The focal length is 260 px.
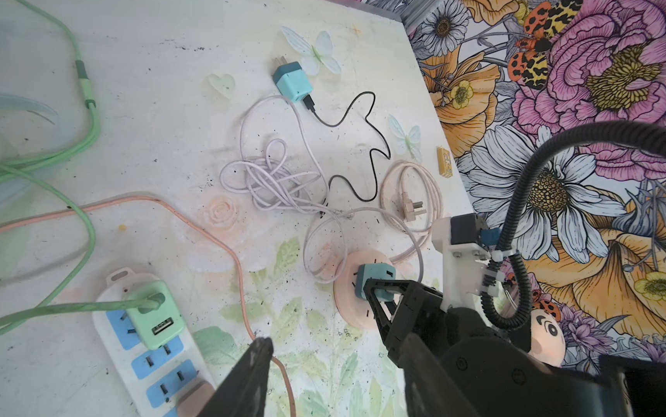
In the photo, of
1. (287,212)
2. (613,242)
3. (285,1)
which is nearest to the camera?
(287,212)

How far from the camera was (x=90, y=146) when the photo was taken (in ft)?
0.806

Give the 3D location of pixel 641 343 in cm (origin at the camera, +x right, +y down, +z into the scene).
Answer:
(64.1, 26.2, 53.7)

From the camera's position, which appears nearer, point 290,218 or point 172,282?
point 172,282

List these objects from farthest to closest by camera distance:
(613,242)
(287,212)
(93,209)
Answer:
(613,242) → (287,212) → (93,209)

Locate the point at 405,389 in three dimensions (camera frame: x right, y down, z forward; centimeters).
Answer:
(2.6, 6.1, 9.5)

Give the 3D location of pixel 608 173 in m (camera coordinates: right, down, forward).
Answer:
(0.550, -0.064, 0.509)

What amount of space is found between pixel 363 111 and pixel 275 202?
256 millimetres

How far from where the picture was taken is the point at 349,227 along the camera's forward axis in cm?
40.2

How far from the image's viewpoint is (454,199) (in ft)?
1.984

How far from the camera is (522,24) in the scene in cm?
54.6

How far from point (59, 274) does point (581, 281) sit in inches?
34.38

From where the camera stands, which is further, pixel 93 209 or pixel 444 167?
pixel 444 167

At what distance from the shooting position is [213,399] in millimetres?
68

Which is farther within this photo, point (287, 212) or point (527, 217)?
point (527, 217)

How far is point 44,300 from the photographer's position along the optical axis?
0.617 ft

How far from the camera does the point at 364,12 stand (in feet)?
1.858

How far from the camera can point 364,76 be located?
0.513 meters

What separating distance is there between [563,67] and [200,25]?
66.6 centimetres

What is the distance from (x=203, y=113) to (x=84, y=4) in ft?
0.465

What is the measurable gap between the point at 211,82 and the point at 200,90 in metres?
0.019

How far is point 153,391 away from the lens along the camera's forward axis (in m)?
0.211

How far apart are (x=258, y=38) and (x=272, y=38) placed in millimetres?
24
